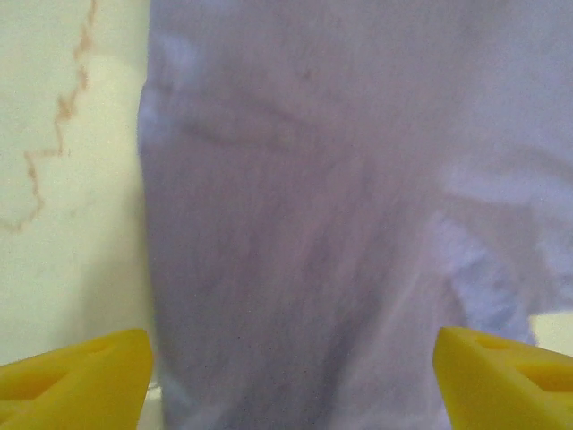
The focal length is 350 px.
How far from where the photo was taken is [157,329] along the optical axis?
0.130m

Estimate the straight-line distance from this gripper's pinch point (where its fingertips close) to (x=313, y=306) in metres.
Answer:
0.057

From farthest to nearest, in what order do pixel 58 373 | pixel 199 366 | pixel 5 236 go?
pixel 199 366, pixel 5 236, pixel 58 373

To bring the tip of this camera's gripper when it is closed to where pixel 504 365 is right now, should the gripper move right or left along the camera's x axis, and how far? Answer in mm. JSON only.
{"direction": "right", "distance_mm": 41}

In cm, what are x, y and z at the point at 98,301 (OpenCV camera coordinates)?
(-6.7, 3.1, 12.4)

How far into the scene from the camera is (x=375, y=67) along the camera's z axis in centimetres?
15.7

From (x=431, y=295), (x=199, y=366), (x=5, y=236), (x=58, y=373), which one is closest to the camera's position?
(x=58, y=373)

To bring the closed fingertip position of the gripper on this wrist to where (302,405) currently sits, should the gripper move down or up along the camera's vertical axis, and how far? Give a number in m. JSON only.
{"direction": "down", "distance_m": 0.046}

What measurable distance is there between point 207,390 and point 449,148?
0.153 meters

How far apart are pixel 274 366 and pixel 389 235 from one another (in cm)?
7.6

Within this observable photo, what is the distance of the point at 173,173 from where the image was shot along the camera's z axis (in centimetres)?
13.1

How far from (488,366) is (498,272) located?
0.130m

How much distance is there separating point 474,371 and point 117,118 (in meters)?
0.132

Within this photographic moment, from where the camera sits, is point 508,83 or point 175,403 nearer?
point 175,403

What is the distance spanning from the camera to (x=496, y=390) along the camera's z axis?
0.068 metres

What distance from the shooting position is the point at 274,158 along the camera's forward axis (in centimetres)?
14.3

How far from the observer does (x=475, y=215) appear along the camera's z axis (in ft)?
0.575

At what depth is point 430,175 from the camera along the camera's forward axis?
16.7 centimetres

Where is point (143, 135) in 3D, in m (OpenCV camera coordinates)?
(-0.052, -0.029, 0.128)

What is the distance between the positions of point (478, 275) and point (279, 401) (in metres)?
0.114

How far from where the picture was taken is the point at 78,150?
0.398 ft

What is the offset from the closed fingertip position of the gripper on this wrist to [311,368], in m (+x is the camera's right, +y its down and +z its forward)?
(0.009, 0.031, 0.056)

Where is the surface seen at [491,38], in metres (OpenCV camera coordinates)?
(0.105, -0.090, 0.178)

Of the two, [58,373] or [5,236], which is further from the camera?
[5,236]

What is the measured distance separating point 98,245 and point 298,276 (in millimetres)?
77

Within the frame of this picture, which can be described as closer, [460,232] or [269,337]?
[269,337]

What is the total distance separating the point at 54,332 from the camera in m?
0.120
